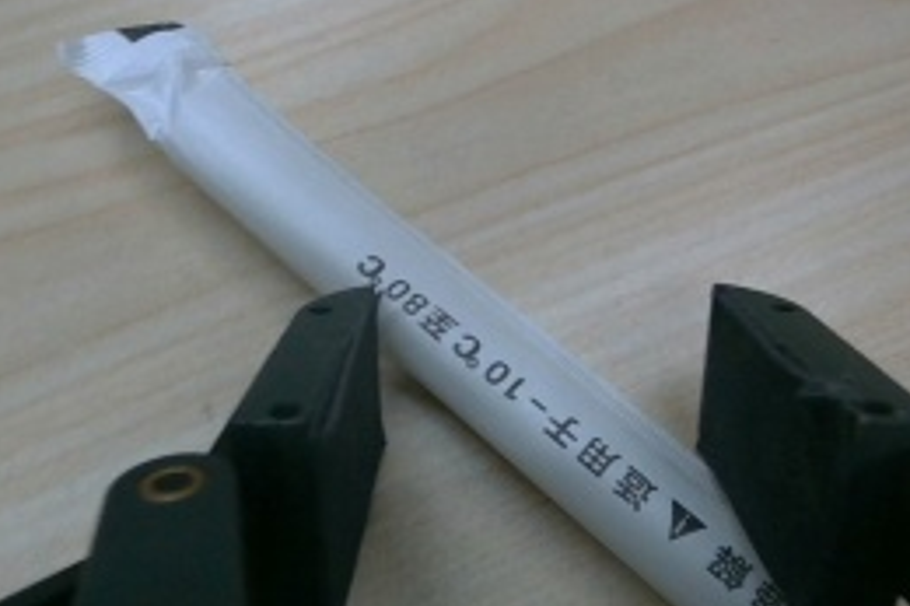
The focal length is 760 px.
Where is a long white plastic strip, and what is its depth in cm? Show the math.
Location: (631, 485)
Edges: (459, 412), (535, 325)
Size in pixels = sqrt((535 - 459)^2 + (412 - 325)^2) = 116 px
Physical size: about 1.4 cm
Depth = focal length * physical size / size in pixels = 760 * 1.4 / 116 = 9.2 cm
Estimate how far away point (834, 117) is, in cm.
13.5
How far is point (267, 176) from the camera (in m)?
0.105
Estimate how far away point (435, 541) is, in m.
0.105
